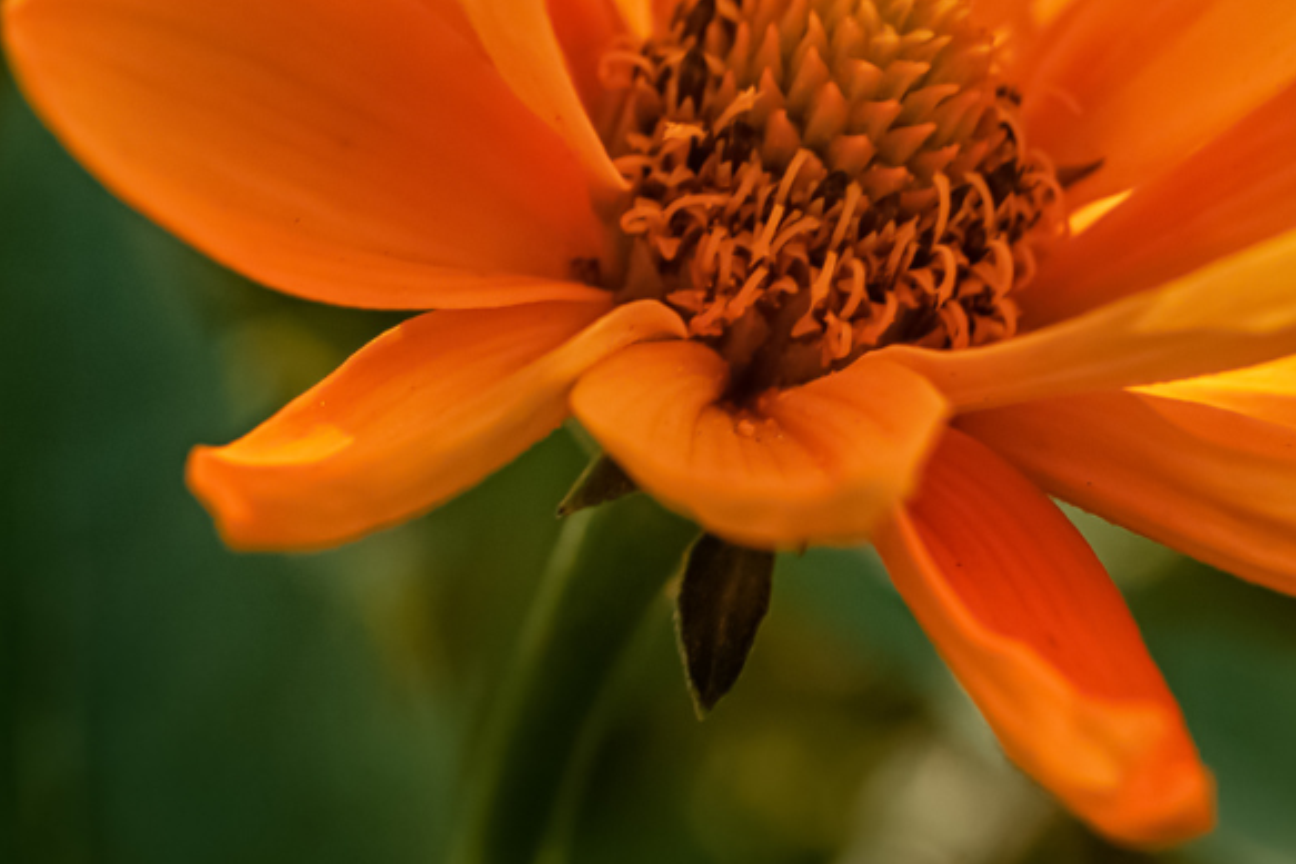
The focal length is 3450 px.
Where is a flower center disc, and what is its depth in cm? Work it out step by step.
Pixel: (828, 169)
Endpoints: (625, 63), (1028, 269)
Size in pixels = √((1028 - 625)² + (269 - 63)²) = 453 px
Actual size ≈ 1.5 cm
Depth = focal length · actual size / size in pixels = 3450 · 1.5 / 453 = 11.4 cm
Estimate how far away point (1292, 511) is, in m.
0.096
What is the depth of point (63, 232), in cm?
13.3
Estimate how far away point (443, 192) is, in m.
0.106
